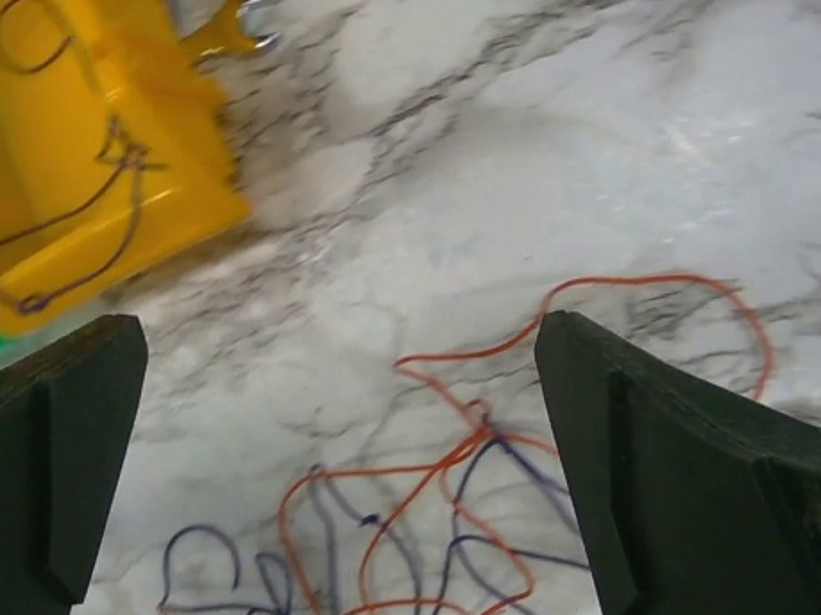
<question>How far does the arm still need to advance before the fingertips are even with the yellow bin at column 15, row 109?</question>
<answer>About 0.170 m, forward only.</answer>
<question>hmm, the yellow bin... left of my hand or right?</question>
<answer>Left, no doubt.</answer>
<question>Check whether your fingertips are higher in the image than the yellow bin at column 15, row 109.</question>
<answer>No.</answer>
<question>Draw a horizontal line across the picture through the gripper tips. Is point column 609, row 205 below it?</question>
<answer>No.</answer>
